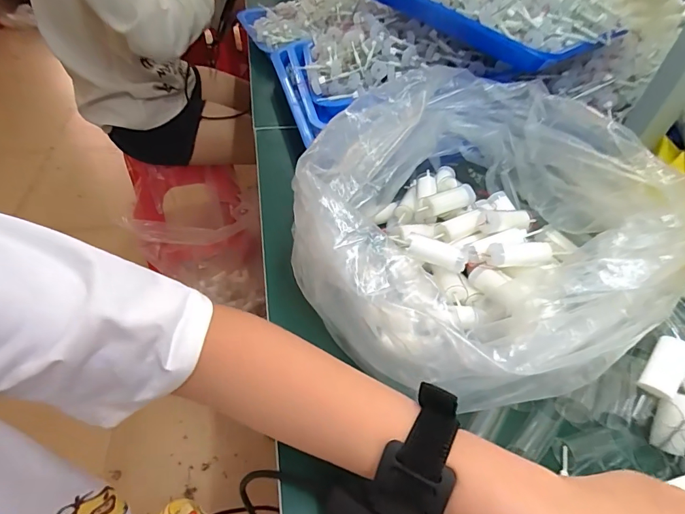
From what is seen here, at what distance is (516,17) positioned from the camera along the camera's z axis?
475 millimetres

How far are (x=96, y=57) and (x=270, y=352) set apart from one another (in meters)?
0.882

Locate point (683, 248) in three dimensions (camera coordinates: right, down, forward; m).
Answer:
(0.213, -0.006, 0.281)

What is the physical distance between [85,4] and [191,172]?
43.1 centimetres

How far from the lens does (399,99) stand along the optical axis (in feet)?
1.335

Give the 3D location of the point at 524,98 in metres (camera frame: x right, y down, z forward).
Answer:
(0.189, -0.165, 0.455)

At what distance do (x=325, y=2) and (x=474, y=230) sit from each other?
22.46 inches

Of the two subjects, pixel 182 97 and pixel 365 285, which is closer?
pixel 365 285

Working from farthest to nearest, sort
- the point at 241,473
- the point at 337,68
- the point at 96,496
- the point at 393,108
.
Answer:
1. the point at 241,473
2. the point at 337,68
3. the point at 393,108
4. the point at 96,496

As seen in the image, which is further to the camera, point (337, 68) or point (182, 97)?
point (182, 97)

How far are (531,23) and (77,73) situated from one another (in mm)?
869

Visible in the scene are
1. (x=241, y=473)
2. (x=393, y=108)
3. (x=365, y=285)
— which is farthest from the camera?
(x=241, y=473)

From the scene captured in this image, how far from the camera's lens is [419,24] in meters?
0.571

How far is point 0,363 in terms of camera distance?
208 millimetres

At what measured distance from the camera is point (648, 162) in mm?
334

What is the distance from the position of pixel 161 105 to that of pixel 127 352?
2.806 ft

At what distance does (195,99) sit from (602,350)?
1008 mm

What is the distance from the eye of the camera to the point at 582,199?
0.379 m

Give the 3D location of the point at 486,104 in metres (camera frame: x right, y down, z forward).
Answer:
(0.152, -0.162, 0.461)

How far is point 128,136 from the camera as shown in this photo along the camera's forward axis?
959 millimetres

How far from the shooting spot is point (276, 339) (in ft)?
0.887

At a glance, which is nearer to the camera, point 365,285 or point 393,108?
point 365,285

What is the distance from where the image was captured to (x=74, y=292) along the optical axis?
0.728 feet
